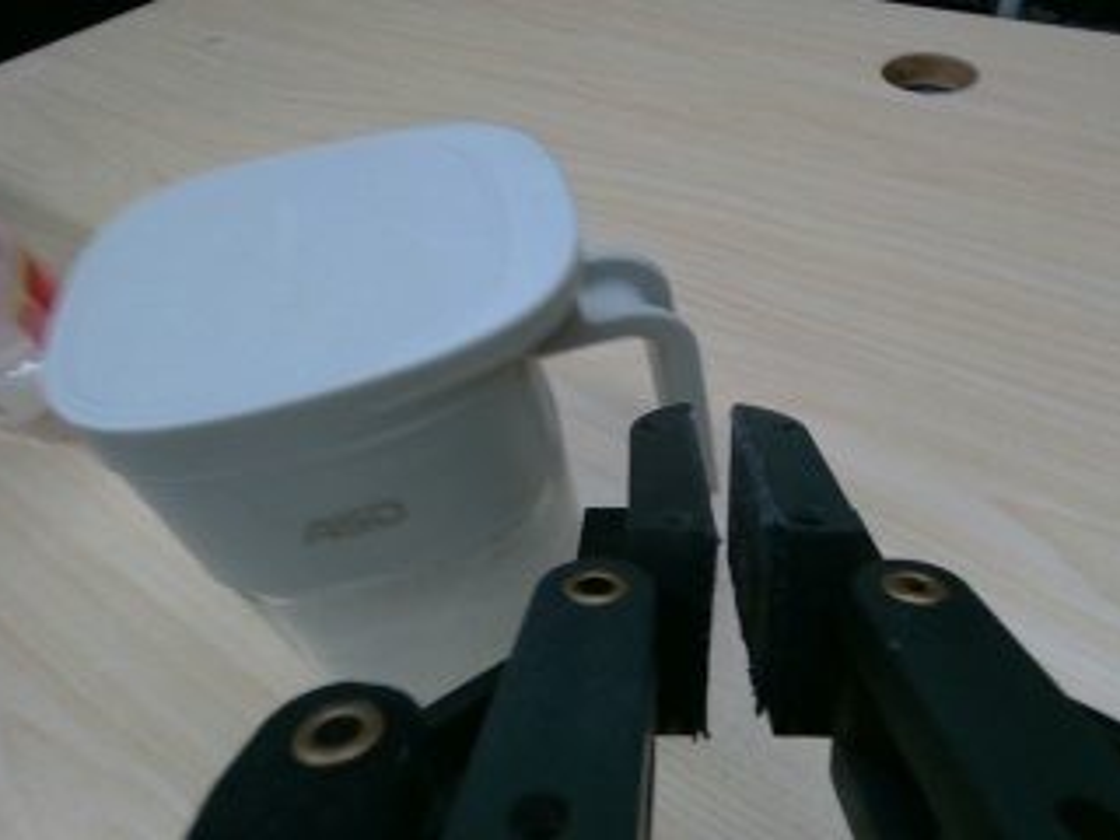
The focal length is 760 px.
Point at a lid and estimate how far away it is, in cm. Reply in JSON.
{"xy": [351, 264], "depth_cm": 12.8}
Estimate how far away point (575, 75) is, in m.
0.427
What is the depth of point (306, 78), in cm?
45.1
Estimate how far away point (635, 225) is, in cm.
32.7
